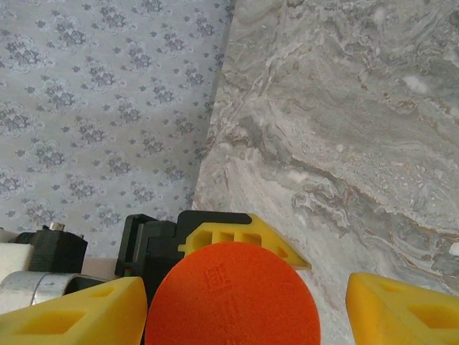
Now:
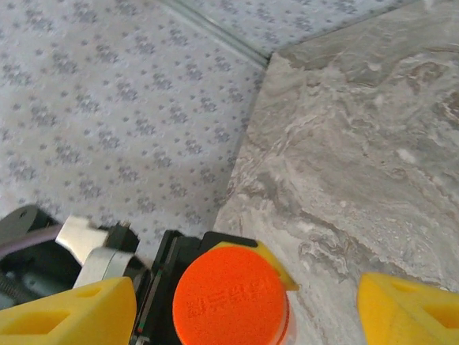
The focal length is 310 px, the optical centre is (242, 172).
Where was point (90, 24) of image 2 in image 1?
out of view
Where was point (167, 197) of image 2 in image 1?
[141, 154]
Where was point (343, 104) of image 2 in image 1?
[333, 26]
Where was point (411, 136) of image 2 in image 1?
[422, 58]
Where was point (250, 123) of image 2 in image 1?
[224, 59]
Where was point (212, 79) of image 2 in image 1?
[175, 9]
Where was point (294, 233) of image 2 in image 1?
[285, 184]
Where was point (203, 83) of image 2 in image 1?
[164, 15]
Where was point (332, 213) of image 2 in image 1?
[328, 159]
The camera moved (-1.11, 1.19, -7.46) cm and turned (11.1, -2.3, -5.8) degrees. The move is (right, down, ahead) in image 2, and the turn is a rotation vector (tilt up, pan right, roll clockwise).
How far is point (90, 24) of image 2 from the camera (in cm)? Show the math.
Match in image 1: out of view, so can't triangulate
Depth by eye ≈ 64.6 cm
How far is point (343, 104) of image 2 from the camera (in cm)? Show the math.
Match in image 1: (333, 26)
Lens distortion: small
With the camera's turn undone = (333, 26) rotated by (-11.1, 2.3, 5.8) degrees = (351, 102)
Shift in x = 351 − 343 = 8 px, too small to triangulate
Depth by eye ≈ 54.4 cm
